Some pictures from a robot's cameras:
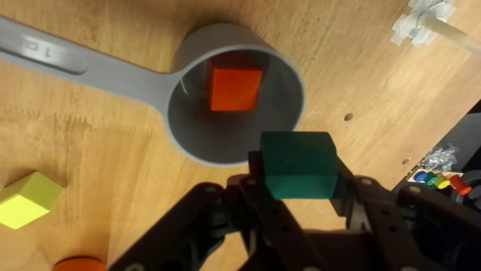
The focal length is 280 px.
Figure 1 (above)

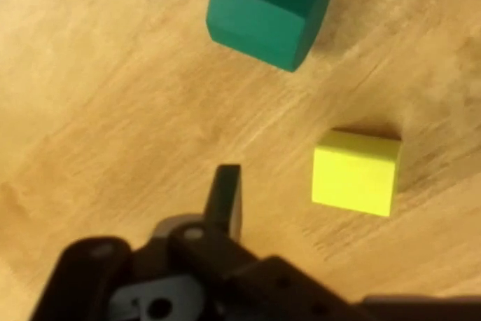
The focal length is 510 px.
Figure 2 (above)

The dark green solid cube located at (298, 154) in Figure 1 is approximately 1.6 inches in width.
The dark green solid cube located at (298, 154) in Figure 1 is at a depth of 5.7 inches.
